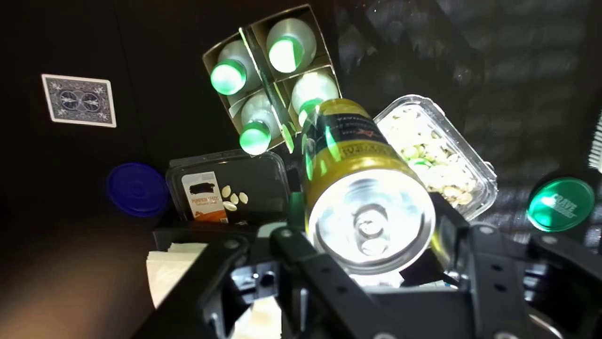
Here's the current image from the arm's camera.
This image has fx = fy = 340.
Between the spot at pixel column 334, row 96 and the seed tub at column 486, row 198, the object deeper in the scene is the seed tub at column 486, row 198.
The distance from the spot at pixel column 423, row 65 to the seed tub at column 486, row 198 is 180 millimetres.
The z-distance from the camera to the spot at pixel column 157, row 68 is 446 millimetres.
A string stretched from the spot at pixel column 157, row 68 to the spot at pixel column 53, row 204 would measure 291 millimetres.
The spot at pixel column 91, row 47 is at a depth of 438 millimetres.
